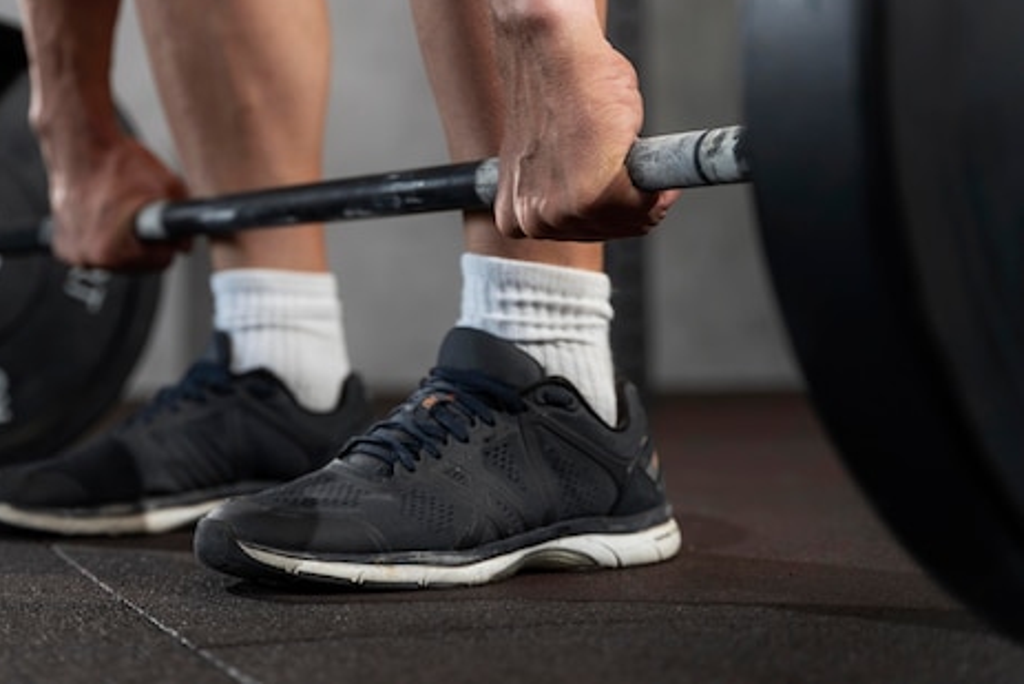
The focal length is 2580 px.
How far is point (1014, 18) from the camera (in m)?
1.202
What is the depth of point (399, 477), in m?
1.544
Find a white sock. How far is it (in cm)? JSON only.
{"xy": [547, 319], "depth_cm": 161.1}
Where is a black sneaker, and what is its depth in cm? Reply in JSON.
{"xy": [461, 488], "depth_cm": 154.6}
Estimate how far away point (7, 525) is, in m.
1.803
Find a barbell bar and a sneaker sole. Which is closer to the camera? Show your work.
Barbell bar: at (332, 200), depth ~ 169.1 cm
Sneaker sole: at (439, 574), depth ~ 152.7 cm
Comparison: 152.7 < 169.1
Answer: sneaker sole
